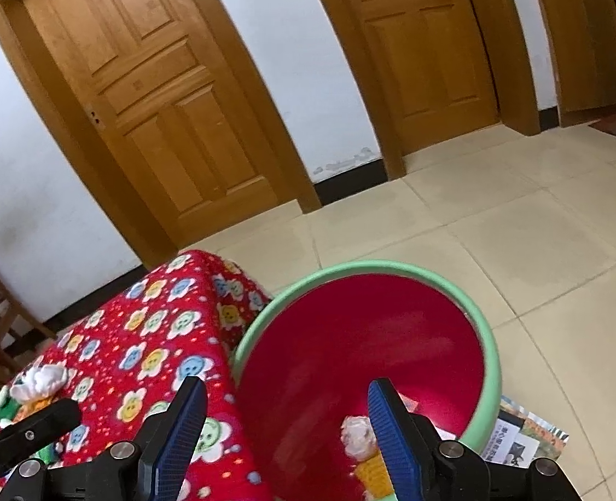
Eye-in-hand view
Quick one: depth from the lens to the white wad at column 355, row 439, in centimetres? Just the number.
39.1
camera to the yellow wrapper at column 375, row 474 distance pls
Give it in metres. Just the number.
0.362
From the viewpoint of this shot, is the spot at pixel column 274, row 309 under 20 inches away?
yes
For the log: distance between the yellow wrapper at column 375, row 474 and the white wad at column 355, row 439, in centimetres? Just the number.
5.7
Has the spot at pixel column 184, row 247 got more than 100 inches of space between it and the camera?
no
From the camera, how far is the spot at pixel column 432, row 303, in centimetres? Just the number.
29.8
